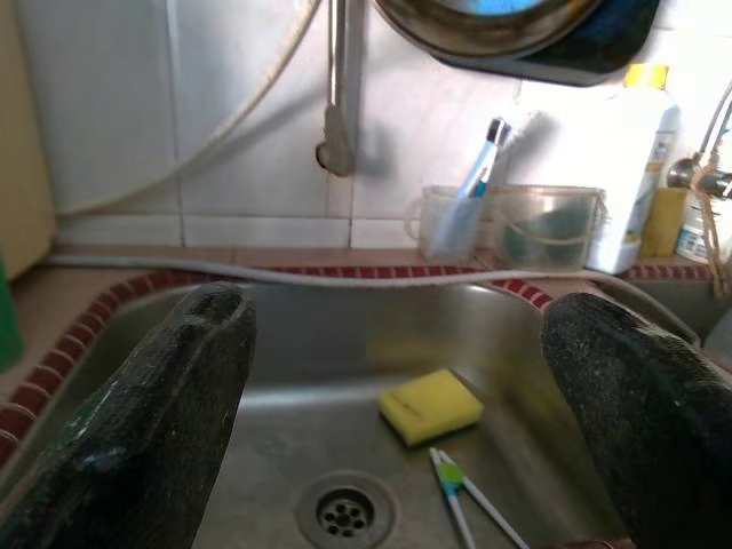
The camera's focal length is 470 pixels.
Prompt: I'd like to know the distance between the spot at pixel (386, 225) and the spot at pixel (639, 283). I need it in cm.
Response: 31.2 centimetres

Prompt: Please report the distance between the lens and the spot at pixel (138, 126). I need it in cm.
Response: 45.4 centimetres

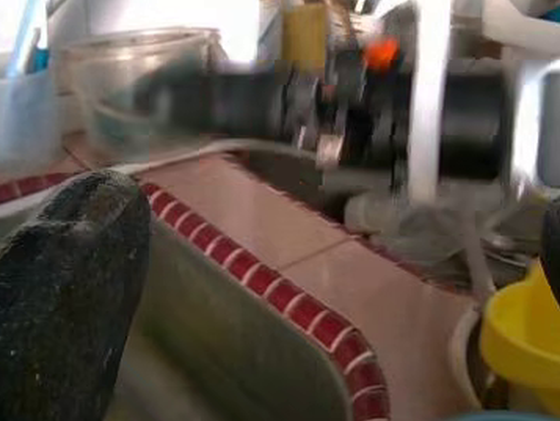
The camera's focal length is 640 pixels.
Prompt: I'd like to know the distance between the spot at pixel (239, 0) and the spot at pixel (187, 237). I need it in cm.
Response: 20.4 centimetres

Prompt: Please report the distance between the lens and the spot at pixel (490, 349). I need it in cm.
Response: 23.4 centimetres

